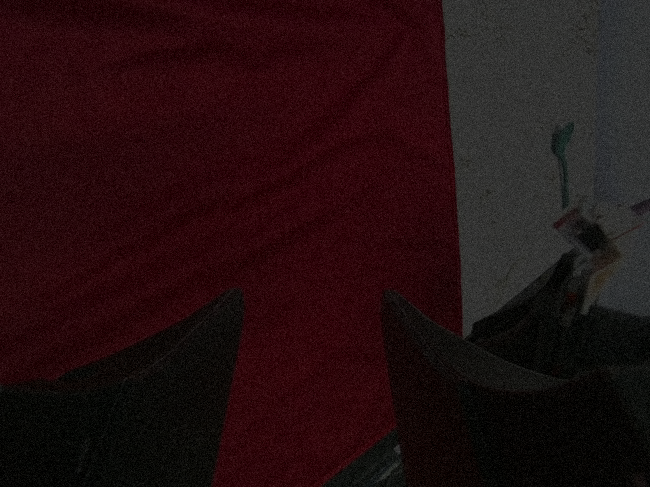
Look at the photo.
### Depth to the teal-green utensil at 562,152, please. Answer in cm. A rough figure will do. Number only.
53

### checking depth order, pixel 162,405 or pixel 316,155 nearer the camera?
pixel 162,405

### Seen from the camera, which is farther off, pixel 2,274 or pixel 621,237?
pixel 621,237

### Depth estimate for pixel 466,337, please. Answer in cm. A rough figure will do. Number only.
43

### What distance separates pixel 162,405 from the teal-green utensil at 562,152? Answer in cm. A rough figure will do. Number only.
60

